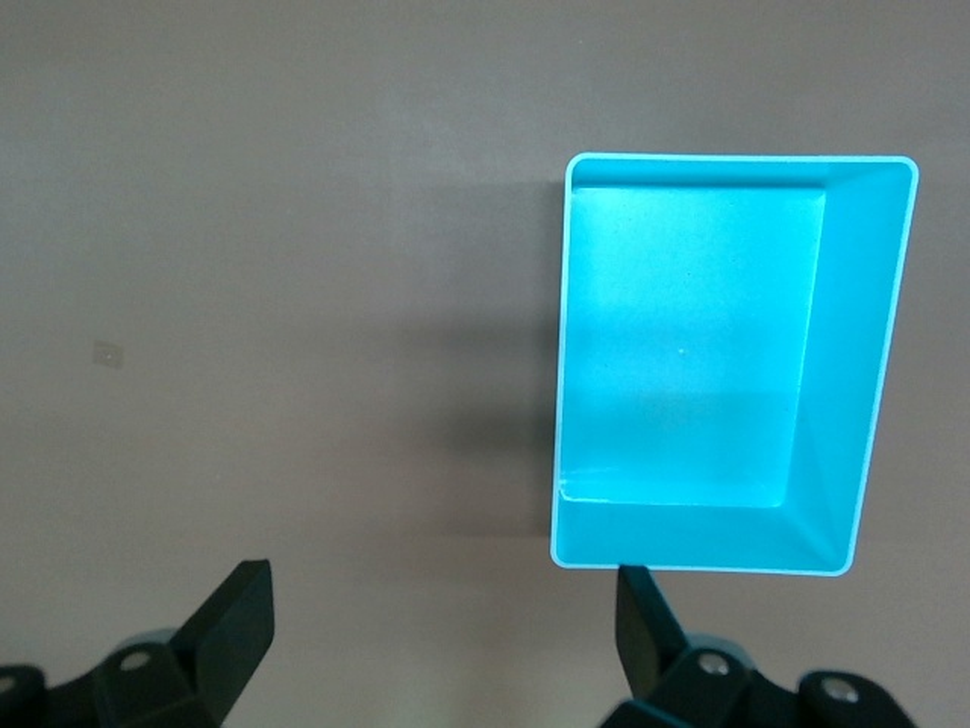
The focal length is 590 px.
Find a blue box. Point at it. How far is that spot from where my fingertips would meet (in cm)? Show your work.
Where the fingertips would meet: at (450, 580), depth: about 16.4 cm
Blue box: at (732, 281), depth: about 51.4 cm
Ahead = object depth - fingertip depth = 51.4 - 16.4 = 35.0 cm
Right of the fingertips: about 22.5 cm
Down from the fingertips: about -13.5 cm
Total distance = sqrt(ahead^2 + right^2 + down^2) = sqrt(35.0^2 + 22.5^2 + (-13.5)^2) = 43.7 cm
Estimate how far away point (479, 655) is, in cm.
61.2
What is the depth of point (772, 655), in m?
0.596
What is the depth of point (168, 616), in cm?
61.9
